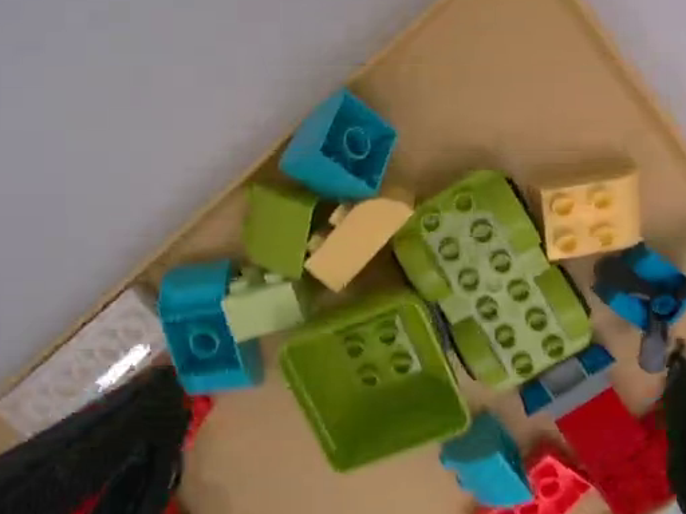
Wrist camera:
Prompt: can u tell if the dark propeller at (662,301) is left or right of gripper
Response: right

Prompt: Camera view: the pale yellow block at (590,214) left or right of the gripper?
Response: right

Prompt: Straight-line distance, gripper fingertips to the green tub at (370,382)? Round it.
Response: 6 inches

Prompt: What forward distance along the tool axis separates the fingertips from the pale yellow block at (590,214)? Round it.
Response: 5 inches

Prompt: distance from camera to the dark propeller at (662,301)? Round it.
Response: 9 inches

